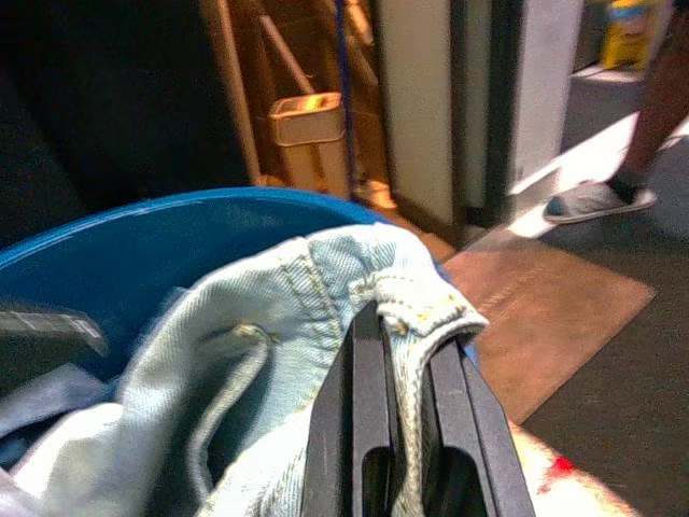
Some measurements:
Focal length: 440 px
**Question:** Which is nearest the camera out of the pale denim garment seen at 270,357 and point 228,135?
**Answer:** the pale denim garment seen at 270,357

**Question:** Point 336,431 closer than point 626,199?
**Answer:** yep

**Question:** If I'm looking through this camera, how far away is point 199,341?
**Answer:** 12.2 cm

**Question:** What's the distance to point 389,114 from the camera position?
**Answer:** 114.5 cm

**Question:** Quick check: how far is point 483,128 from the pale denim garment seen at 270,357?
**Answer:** 97.9 cm

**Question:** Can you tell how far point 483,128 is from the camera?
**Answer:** 99.3 cm

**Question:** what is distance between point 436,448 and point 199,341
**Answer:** 7.6 cm

